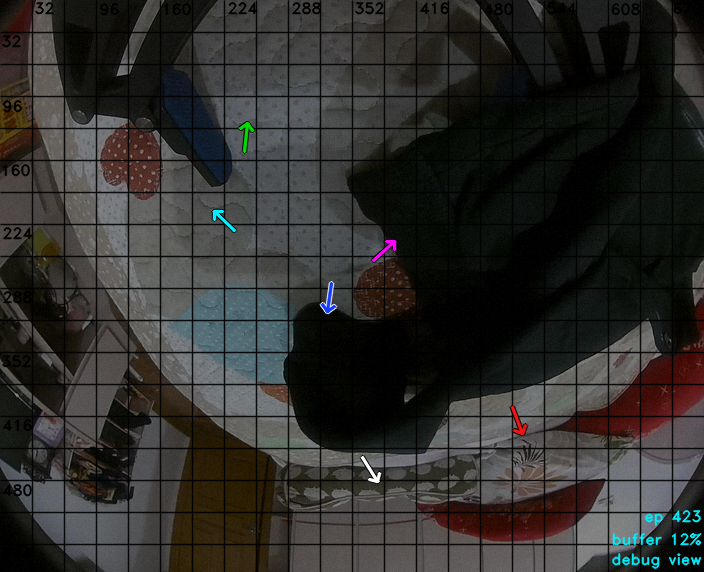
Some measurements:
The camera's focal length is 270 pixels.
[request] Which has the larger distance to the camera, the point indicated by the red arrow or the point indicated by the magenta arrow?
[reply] The point indicated by the red arrow.
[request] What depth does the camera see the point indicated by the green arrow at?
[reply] About 92 millimetres.
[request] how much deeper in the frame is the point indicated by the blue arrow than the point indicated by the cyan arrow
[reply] About 30 millimetres.
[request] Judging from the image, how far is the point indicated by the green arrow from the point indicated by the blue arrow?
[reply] About 101 millimetres.
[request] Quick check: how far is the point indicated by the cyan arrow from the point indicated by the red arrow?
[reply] About 620 millimetres.
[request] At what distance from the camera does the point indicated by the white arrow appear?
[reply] About 395 millimetres.
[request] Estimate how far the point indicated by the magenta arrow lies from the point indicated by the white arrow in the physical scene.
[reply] About 524 millimetres.
